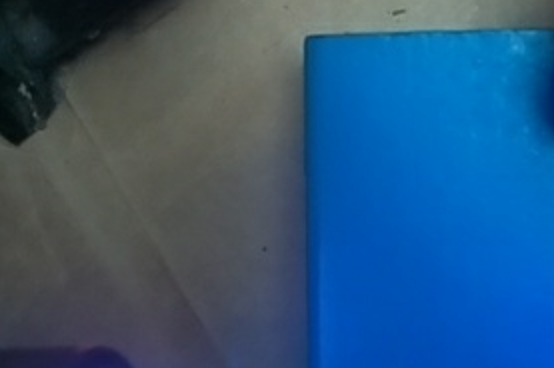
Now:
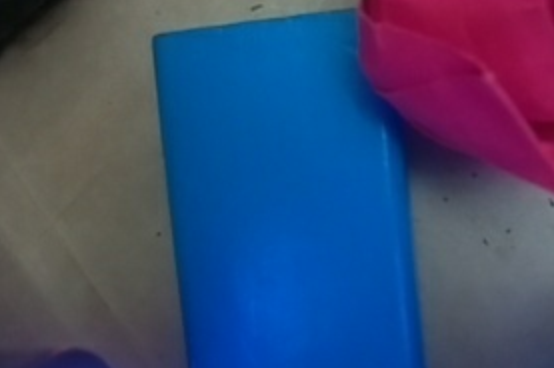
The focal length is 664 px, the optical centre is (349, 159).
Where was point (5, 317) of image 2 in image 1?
[90, 329]
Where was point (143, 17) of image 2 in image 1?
[269, 10]
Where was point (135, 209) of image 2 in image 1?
[243, 220]
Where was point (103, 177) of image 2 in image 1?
[210, 182]
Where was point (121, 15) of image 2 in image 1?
[246, 6]
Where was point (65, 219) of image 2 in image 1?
[163, 225]
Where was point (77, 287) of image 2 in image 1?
[170, 300]
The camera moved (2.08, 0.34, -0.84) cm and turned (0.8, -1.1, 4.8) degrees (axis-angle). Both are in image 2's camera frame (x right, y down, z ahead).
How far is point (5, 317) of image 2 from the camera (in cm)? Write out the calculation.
Same point in image 1: (90, 329)
Lens distortion: too large to triangulate
Depth by eye: about 9.8 cm
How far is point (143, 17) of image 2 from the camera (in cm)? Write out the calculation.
Same point in image 1: (269, 10)
Lens distortion: small
Without the rotation = (269, 10) rotated by (-0.8, 1.1, -4.8) degrees = (270, 27)
Shift in x = 270 - 143 = 127 px
Pixels from centre = 270 - 349 = -79 px
Depth = (focal length * move right - pixels from centre * move ahead) / shift = (664 * 2.08 - (-79) * (-0.84)) / 127 = (1381.12 - 66.36) / 127 = 1314.76 / 127 = 10.4 cm
